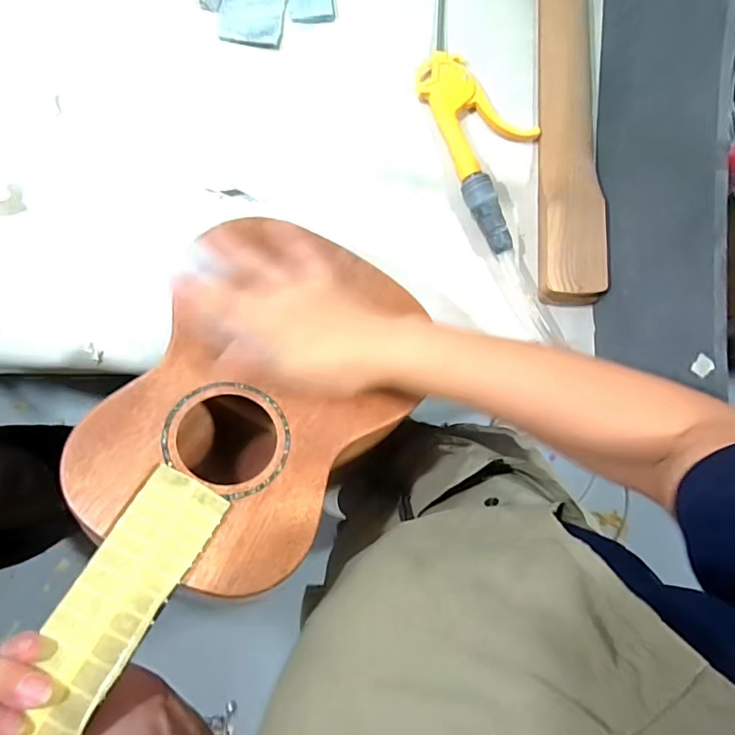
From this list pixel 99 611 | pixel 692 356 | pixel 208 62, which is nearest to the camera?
pixel 99 611

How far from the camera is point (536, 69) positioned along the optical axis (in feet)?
1.584

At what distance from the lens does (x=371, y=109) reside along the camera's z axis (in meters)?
0.482

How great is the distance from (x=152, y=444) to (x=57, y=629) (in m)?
0.097

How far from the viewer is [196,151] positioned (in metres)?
0.463

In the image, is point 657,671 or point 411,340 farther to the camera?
point 411,340

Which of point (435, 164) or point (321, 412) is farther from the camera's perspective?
point (435, 164)

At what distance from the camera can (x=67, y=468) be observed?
27.4cm

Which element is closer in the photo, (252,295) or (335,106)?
(252,295)

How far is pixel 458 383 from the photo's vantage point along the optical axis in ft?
1.005

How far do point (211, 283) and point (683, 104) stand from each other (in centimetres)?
40.0

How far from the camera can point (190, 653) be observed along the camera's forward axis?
0.954 m

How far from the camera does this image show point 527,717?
5.93 inches

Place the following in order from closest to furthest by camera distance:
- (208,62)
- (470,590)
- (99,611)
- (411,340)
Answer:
(470,590)
(99,611)
(411,340)
(208,62)

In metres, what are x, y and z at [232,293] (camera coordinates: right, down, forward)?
(-0.093, -0.051, 0.342)

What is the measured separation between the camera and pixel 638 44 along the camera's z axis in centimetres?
44.4

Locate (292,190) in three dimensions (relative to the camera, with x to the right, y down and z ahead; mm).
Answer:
(-71, -169, 471)

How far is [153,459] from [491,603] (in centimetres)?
19.9

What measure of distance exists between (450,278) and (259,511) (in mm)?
289

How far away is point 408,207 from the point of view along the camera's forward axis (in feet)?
1.573

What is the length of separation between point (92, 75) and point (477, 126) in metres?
0.365

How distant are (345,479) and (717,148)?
0.963 meters

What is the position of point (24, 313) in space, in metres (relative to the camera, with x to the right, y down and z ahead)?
(-0.317, -0.050, 0.464)
